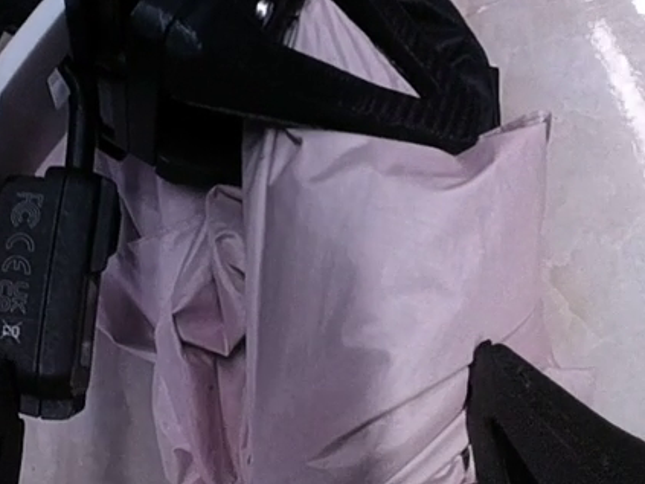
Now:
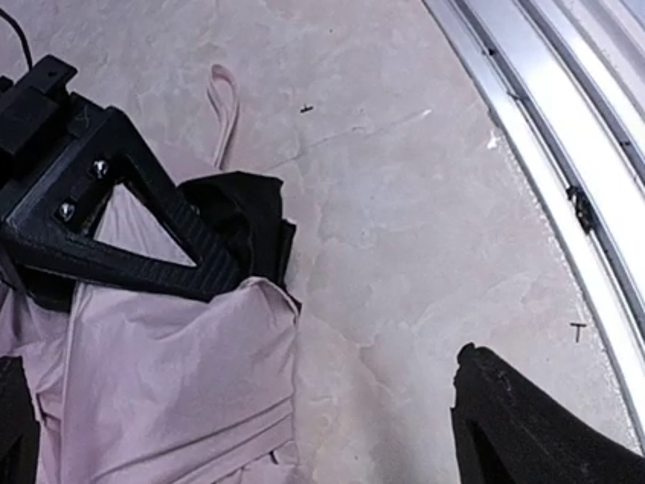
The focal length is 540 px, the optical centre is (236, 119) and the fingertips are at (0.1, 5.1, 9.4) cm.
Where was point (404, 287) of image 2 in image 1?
[608, 191]
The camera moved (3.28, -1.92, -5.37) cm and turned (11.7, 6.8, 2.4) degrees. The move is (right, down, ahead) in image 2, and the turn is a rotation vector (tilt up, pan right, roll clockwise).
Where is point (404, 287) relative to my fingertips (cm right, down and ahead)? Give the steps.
In image 1: (608, 191)
Lens distortion: too large to triangulate
Depth ≈ 19.6 cm
Right of the camera ≈ 6.6 cm
Down from the camera ≈ 6.5 cm
From the fingertips = (right, down, depth) - fingertips = (6.6, 6.5, 19.6) - (0.1, 5.1, 9.4) = (6.5, 1.4, 10.2) cm
Would closing now pinch that exact spot? no
